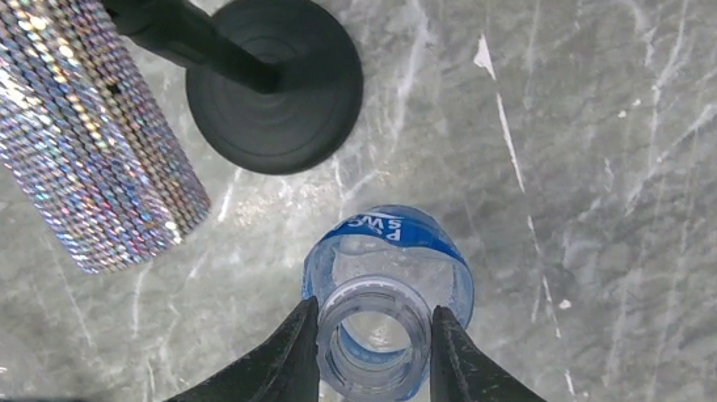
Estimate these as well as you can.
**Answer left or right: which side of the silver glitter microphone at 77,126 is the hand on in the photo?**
right

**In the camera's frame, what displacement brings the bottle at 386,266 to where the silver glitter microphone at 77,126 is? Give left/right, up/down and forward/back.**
left by 6.9 centimeters, up by 3.3 centimeters, back by 4.3 centimeters

